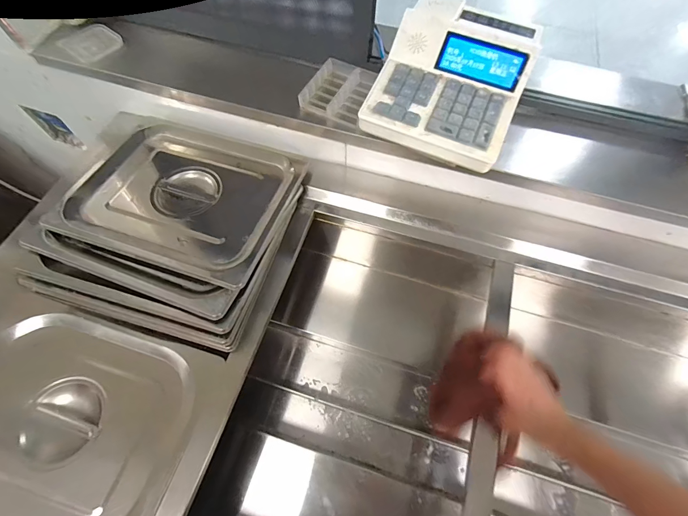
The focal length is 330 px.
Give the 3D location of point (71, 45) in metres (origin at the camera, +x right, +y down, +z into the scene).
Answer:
(-0.478, -0.373, 0.586)

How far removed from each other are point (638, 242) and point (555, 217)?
135 mm

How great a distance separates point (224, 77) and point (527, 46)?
0.532 meters

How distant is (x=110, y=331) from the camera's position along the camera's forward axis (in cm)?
49.2

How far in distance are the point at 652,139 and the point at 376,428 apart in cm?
66.7

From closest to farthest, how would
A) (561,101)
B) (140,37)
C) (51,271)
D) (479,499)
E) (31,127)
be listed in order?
(479,499) → (51,271) → (561,101) → (140,37) → (31,127)

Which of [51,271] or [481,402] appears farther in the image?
[51,271]

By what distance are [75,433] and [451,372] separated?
47.6 centimetres

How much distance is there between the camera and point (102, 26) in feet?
1.965

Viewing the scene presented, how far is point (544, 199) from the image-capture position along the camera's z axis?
533mm

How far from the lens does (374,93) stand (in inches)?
18.46

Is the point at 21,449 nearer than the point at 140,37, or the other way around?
the point at 21,449

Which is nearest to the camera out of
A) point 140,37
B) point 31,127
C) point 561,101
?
point 561,101

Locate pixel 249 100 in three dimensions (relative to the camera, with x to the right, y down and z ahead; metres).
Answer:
(-0.194, -0.322, 0.679)

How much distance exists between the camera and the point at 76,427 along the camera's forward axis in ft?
1.372

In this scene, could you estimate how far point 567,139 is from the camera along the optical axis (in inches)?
20.59

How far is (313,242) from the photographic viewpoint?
81.4 cm

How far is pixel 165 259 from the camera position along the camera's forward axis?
0.476 m

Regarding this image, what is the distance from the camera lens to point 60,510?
0.383 m

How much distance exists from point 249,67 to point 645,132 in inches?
27.85

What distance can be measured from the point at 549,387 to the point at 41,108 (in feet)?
3.672

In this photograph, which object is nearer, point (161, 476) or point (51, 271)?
point (161, 476)

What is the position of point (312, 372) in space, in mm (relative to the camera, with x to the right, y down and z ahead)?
(-62, 227, 656)
